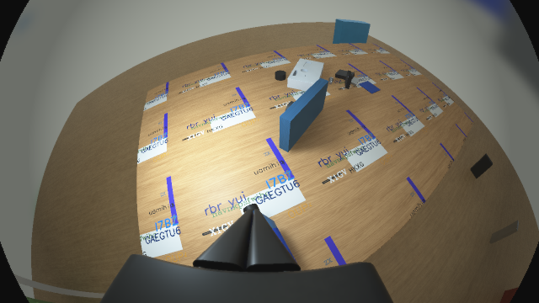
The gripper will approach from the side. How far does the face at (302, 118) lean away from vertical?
0°
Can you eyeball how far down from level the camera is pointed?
54°
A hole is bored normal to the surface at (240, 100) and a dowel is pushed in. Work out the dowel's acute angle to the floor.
90°
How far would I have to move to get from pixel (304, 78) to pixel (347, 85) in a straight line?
0.175 m
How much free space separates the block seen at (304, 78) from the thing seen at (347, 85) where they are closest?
0.101 m
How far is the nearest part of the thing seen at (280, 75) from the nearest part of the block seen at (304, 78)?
0.023 m
